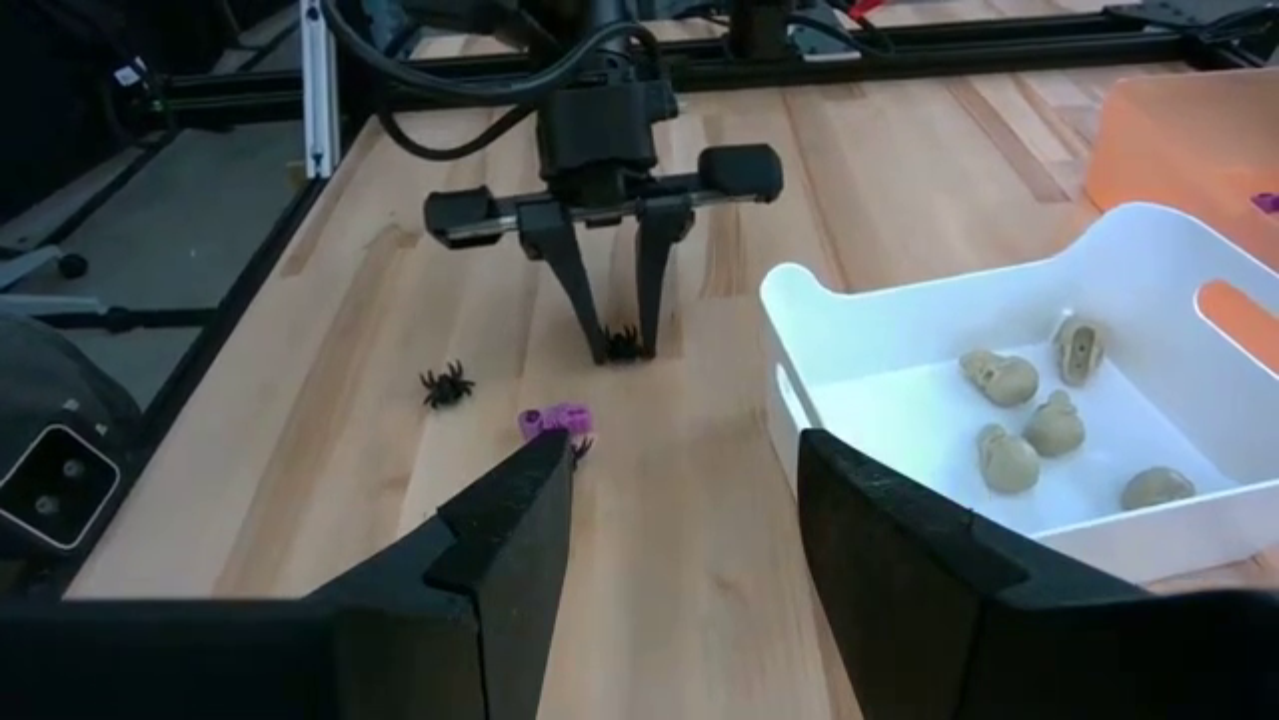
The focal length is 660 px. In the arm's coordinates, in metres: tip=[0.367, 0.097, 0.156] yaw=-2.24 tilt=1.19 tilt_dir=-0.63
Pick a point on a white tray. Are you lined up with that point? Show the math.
White tray: pixel (910, 319)
Going straight down, the gripper lands: below the image
Offset right in the image ≈ 0.106 m
Offset up in the image ≈ 0.169 m
Image right, in the arm's axes = (cos(yaw), sin(yaw)) = (cos(-2.24), sin(-2.24)) = (-0.620, -0.784)
Image up, in the arm's axes = (-sin(yaw), cos(yaw)) = (0.784, -0.620)
Move = offset right × image right + offset up × image up = 0.106 × (-0.620, -0.784) + 0.169 × (0.784, -0.620) = (0.067, -0.188) m
Target = tip + move = (0.367, 0.097) + (0.067, -0.188) = (0.434, -0.091) m
Distance to move = √(0.067² + (-0.188)²) = 0.200 m
Lined up (within 0.02 m)? 0.200 ≥ 0.02, so no
